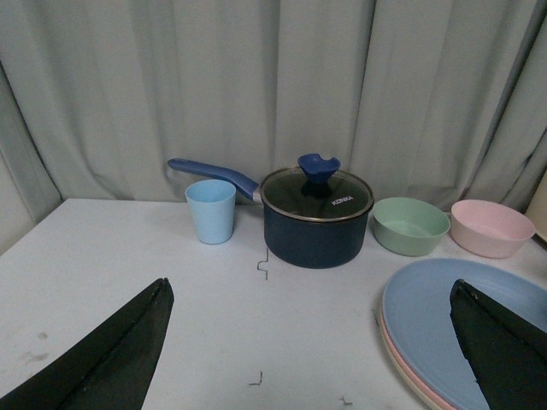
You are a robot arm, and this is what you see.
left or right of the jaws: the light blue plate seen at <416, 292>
right

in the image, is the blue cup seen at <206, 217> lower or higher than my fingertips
higher

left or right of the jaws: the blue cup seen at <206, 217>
left

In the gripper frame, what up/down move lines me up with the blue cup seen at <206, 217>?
down by 19.6cm

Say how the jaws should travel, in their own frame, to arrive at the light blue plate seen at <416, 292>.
right by 17.6cm / down by 24.1cm / forward by 24.8cm

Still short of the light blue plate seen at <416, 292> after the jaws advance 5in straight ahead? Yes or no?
yes

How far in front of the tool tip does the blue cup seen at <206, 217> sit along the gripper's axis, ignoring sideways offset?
about 36.0cm

